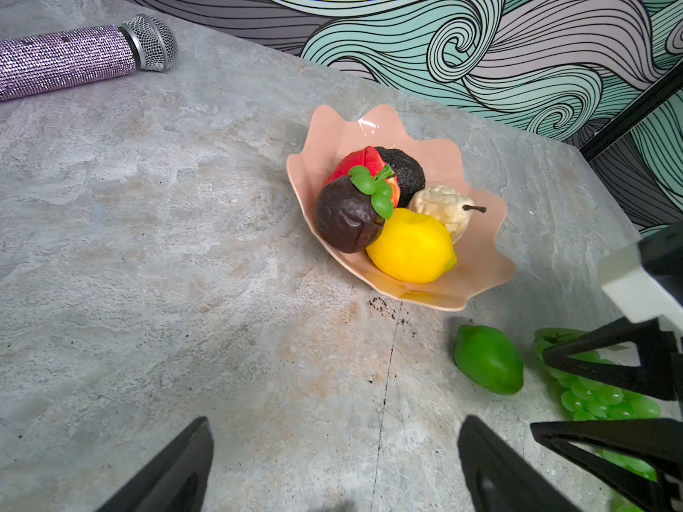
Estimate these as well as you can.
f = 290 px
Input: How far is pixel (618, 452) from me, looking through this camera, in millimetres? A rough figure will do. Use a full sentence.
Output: In this image, the depth of pixel (618, 452) is roughly 161 millimetres.
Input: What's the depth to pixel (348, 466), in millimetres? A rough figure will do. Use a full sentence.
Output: The distance between the lens and pixel (348, 466) is 211 millimetres.
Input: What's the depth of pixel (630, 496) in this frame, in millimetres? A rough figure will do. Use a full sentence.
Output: Looking through the camera, pixel (630, 496) is about 169 millimetres away.
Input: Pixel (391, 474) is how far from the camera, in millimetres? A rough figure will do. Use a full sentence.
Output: Judging by eye, pixel (391, 474) is 218 millimetres from the camera.
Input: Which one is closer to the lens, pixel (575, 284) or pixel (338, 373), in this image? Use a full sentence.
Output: Between pixel (575, 284) and pixel (338, 373), the one more in the foreground is pixel (338, 373).
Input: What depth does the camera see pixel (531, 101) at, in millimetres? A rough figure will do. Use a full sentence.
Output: The distance between the lens and pixel (531, 101) is 652 millimetres.
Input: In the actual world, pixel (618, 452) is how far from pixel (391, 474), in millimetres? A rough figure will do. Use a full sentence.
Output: The segment joining pixel (618, 452) and pixel (391, 474) has a length of 141 millimetres.
